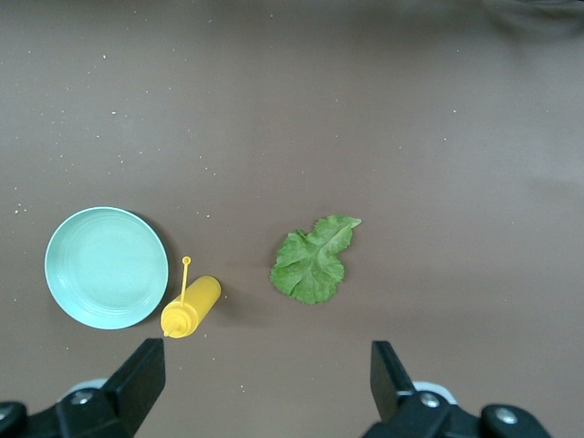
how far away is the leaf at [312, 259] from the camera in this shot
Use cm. 57.1 cm.
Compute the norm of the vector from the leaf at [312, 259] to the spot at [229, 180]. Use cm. 18.5 cm.
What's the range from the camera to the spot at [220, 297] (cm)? 58.7 cm.
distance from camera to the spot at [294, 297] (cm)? 58.0 cm.
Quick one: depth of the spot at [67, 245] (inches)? 22.3 in.
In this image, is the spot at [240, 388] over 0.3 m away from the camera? Yes.
